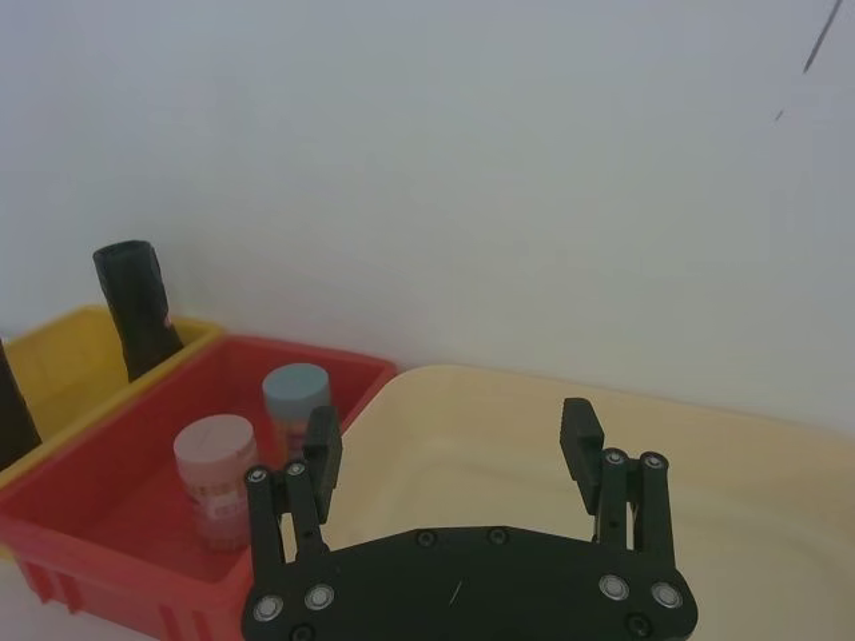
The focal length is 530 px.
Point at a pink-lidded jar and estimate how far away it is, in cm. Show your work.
Pixel: (215, 448)
Endpoints: (207, 416), (238, 548)
Size in pixels = sqrt((238 - 207)^2 + (548 - 416)^2) = 136 px
Actual size ≈ 9.2 cm
Depth = focal length * actual size / size in pixels = 530 * 9.2 / 136 = 35.9 cm
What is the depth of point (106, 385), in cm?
53.2
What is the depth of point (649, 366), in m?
0.388
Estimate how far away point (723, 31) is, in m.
0.287
